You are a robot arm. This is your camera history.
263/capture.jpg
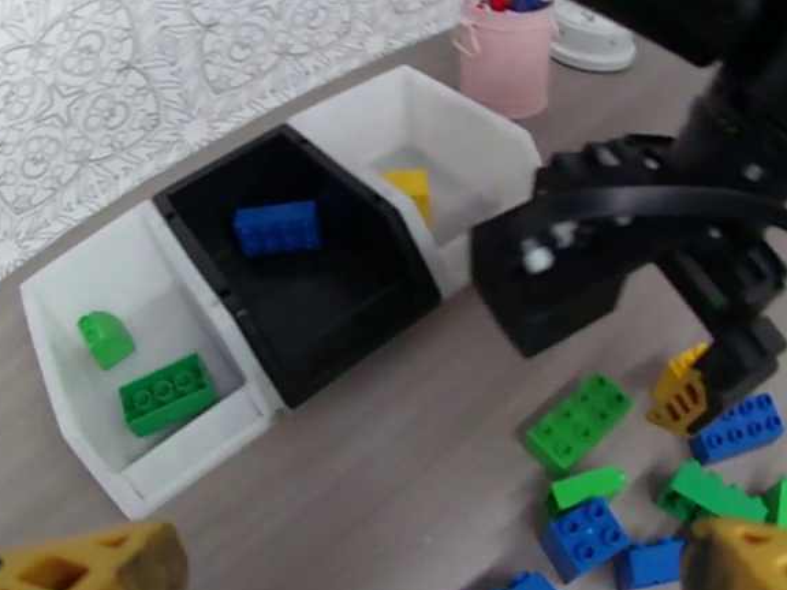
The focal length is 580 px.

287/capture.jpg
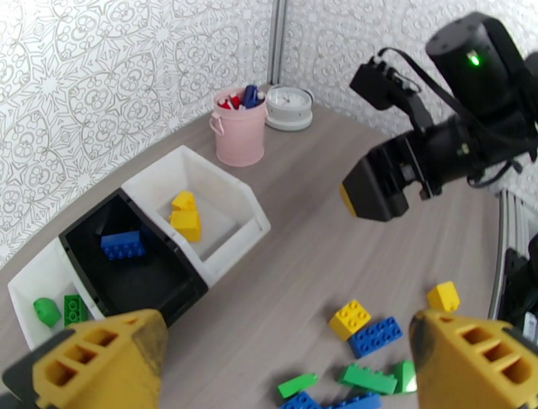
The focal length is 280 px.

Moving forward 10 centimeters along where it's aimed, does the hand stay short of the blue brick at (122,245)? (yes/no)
yes

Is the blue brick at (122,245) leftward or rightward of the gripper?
My answer: left.

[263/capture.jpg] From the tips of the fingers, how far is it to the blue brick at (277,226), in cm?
Estimated at 36.0 centimeters.

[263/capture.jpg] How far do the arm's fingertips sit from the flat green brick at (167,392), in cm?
Roughly 30.4 centimeters.

